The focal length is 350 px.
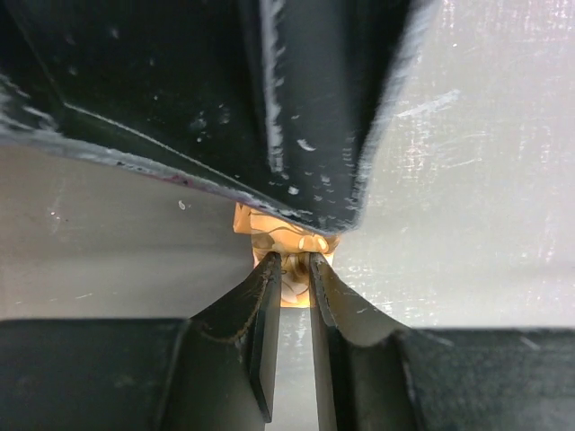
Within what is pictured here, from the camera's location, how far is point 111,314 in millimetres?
157

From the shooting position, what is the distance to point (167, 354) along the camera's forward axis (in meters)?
0.033

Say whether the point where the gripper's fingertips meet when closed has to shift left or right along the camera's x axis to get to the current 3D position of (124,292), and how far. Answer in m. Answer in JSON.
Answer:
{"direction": "left", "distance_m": 0.076}

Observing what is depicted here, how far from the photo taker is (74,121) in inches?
2.10

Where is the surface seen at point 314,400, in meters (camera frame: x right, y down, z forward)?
(0.011, 0.092, 0.174)

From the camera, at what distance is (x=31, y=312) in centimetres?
15.4

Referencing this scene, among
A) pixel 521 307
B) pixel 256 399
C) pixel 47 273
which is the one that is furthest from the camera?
pixel 521 307

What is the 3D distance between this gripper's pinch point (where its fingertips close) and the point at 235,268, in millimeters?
28

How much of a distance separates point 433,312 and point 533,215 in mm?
66

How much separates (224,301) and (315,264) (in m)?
0.043

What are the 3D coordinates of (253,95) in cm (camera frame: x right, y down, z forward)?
(-0.7, -2.2, 6.5)

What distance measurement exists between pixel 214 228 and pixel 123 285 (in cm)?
4.8

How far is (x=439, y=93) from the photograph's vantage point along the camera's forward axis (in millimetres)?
150

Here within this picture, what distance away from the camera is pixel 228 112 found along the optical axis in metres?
0.066

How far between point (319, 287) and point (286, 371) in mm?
86

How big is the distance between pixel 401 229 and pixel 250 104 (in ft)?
0.373

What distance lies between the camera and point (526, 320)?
0.572 ft

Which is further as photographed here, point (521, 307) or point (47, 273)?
point (521, 307)

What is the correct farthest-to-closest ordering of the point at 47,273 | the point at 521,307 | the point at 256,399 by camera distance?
the point at 521,307
the point at 47,273
the point at 256,399

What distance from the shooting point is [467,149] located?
15.5 cm

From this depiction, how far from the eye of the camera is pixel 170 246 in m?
0.154

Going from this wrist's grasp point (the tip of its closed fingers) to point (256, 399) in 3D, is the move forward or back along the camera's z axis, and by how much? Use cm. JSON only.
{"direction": "back", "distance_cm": 8.1}

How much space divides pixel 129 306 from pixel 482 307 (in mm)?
167

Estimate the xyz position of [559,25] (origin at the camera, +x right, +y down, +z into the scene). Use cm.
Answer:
(11.4, -8.1, 14.8)

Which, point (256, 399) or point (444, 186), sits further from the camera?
point (444, 186)

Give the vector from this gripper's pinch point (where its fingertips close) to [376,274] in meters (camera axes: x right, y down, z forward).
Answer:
(0.039, 0.008, 0.014)
